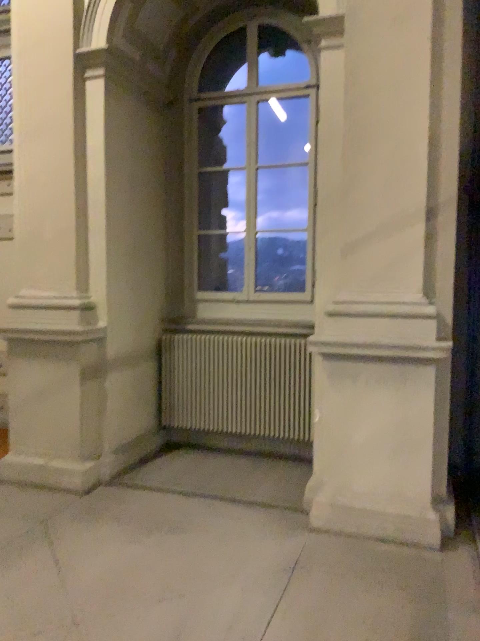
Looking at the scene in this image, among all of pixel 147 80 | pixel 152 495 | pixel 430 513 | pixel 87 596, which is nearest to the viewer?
pixel 87 596

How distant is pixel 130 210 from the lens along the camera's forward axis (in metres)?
4.77

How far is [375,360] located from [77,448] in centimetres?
250

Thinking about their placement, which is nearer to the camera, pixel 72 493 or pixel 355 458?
pixel 355 458

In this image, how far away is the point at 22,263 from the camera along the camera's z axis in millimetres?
4512

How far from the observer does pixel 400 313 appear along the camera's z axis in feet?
11.4

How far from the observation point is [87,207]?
4359mm

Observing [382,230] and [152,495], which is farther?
[152,495]

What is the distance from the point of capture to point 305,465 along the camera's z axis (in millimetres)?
4660

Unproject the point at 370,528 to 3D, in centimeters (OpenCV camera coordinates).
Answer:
(87, 142, 352)

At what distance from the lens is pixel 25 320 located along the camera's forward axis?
429 cm

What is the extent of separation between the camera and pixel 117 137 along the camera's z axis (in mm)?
4586

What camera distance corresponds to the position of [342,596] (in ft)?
9.55

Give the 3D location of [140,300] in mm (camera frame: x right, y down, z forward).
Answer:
(-920, -121, 4957)

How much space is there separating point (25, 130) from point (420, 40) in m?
3.06

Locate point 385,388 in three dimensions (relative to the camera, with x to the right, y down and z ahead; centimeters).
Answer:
(95, 49, 348)

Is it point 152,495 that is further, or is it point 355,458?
point 152,495

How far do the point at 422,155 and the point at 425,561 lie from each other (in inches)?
101

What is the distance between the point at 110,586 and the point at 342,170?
2.94 m

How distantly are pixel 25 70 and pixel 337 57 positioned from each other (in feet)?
8.18

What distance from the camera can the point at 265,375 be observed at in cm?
483

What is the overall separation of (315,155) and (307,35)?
885mm

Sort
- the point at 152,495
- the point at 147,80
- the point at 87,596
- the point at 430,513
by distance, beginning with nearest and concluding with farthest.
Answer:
1. the point at 87,596
2. the point at 430,513
3. the point at 152,495
4. the point at 147,80
